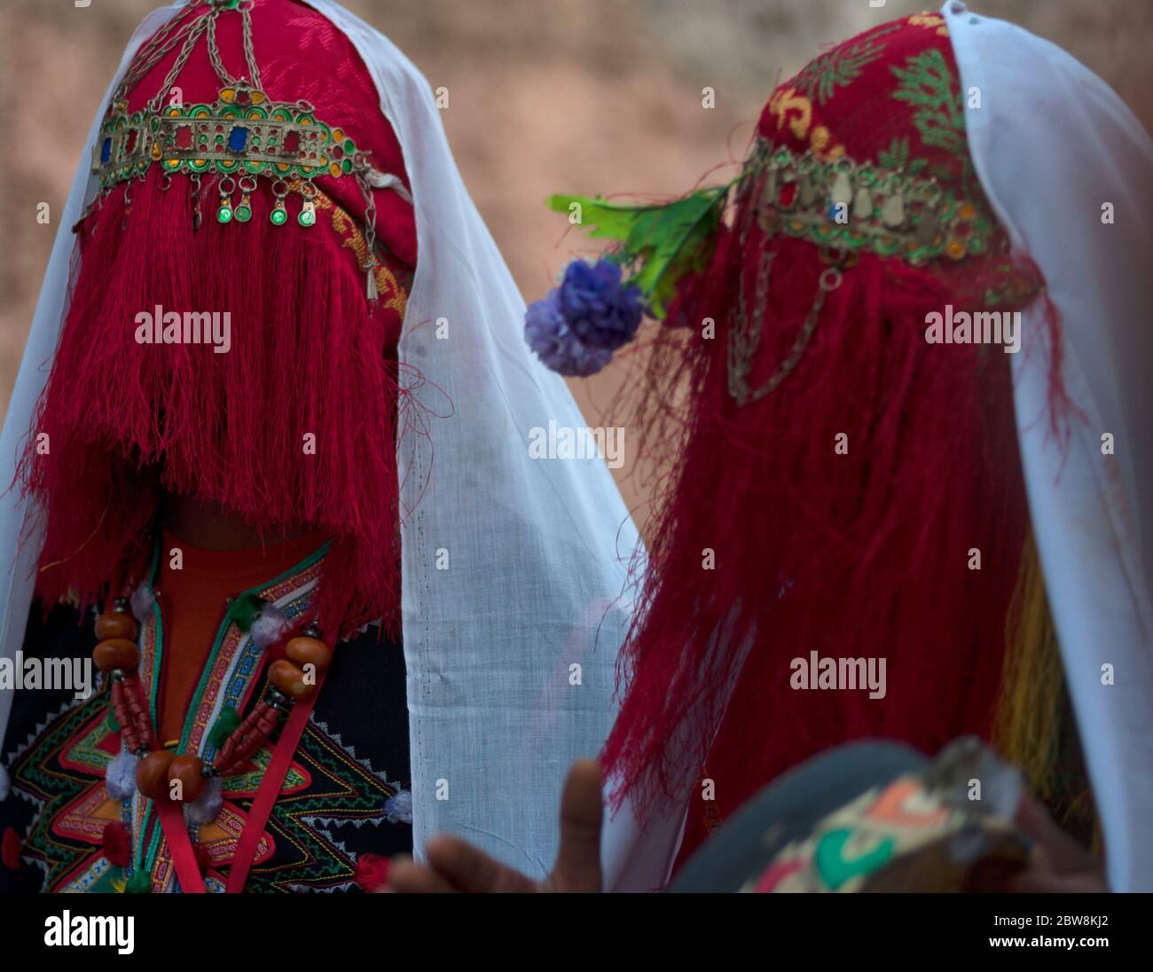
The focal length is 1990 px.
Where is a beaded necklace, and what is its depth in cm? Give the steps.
Location: (235, 751)
Endpoints: (122, 599), (233, 889)
Size in pixels = sqrt((233 - 122)^2 + (889 - 599)^2) = 311 px
Physical size: about 22.2 cm
Distance from the camera = focal length * physical size / size in pixels = 1990 * 22.2 / 311 = 142.1 cm
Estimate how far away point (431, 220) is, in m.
1.454
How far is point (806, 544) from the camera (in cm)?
115.0
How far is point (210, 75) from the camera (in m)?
1.425
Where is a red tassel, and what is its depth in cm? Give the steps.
Location: (819, 532)
Endpoints: (737, 803), (898, 264)
Size in pixels = sqrt((898 - 737)^2 + (803 - 264)^2) = 563 px
Physical size: about 32.6 cm
Distance from the camera = focal length * physical size / size in pixels = 1990 * 32.6 / 563 = 115.2 cm
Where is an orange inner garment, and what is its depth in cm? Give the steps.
Location: (207, 607)
Endpoints: (158, 734), (269, 541)
Size in pixels = sqrt((269 - 158)^2 + (734 - 541)^2) = 223 px
Physical size: about 16.6 cm
Distance from the camera = focal length * physical size / size in pixels = 1990 * 16.6 / 223 = 148.1 cm
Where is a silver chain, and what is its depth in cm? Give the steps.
Location: (754, 327)
Endpoints: (752, 402), (759, 183)
Size in pixels = sqrt((759 - 752)^2 + (402 - 183)^2) = 219 px
Physical size: about 13.0 cm
Distance from the camera = focal length * physical size / size in pixels = 1990 * 13.0 / 219 = 118.1 cm
